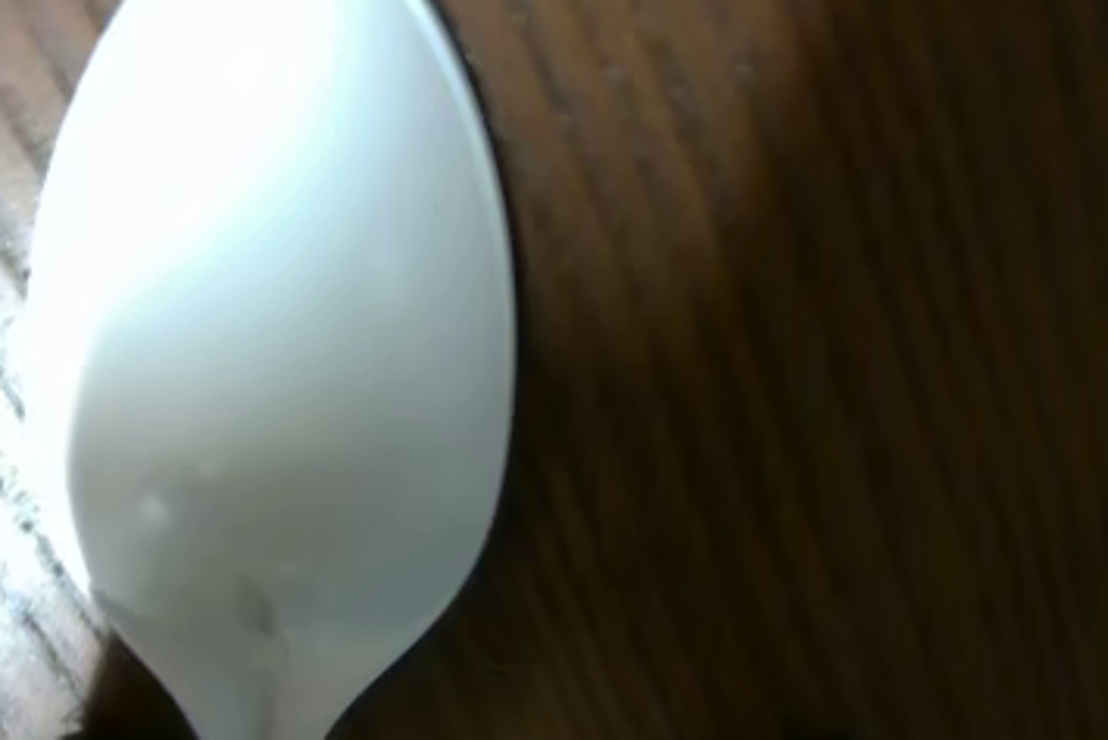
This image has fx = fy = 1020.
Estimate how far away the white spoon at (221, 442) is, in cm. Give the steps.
Actual size ≈ 3.9 cm
Endpoints: (40, 449), (511, 431)
Size in the image = √((511 − 40)² + (449 − 431)²) = 471 px
Distance from the camera = focal length × actual size ÷ size in the image = 1020 × 3.9 ÷ 471 = 8.4 cm
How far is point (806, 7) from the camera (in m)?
0.073
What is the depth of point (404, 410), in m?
0.081
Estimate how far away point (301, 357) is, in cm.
7.9
